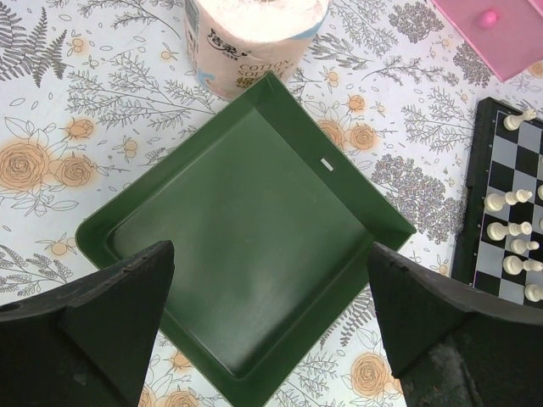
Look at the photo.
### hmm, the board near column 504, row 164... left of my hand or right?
right

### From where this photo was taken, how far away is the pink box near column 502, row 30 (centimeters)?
37.4

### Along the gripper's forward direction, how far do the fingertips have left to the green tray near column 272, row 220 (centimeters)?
11.2

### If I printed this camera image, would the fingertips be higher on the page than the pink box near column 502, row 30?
no

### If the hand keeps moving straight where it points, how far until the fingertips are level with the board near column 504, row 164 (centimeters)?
19.6

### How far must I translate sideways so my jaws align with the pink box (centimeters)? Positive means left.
-26.3

